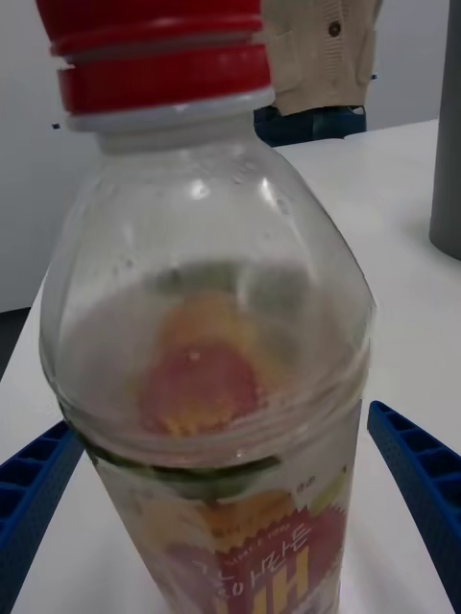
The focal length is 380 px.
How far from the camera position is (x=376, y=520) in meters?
0.174

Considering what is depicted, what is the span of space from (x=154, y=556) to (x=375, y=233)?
0.429 meters

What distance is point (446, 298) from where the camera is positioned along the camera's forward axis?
1.054ft

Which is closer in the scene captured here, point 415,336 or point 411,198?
point 415,336

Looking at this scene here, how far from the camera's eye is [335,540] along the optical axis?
99 mm

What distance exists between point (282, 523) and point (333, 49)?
97.9cm

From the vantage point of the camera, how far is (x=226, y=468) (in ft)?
0.208

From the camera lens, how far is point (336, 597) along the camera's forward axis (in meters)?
0.135

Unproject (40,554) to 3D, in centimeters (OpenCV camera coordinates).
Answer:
(-8.8, 11.5, 17.6)

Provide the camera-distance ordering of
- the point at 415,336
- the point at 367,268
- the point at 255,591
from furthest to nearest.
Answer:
the point at 367,268, the point at 415,336, the point at 255,591

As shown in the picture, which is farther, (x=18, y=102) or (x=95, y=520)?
(x=18, y=102)

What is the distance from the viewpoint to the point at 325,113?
2.953 ft

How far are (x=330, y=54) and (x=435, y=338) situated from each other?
31.15 inches

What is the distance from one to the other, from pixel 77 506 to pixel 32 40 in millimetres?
1657

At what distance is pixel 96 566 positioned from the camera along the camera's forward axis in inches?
6.64

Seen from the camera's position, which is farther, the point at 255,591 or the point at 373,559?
the point at 373,559

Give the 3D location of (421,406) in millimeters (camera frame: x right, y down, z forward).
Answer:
(119, 59, 228)

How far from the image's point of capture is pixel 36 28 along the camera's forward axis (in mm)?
1302

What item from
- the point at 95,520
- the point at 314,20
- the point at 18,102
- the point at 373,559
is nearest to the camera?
the point at 373,559

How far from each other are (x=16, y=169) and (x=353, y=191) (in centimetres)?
147.4

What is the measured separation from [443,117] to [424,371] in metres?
0.243

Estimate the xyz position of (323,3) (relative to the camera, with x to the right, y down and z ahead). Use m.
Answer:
(0.196, -0.622, 0.755)

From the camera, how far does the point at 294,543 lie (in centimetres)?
8.4
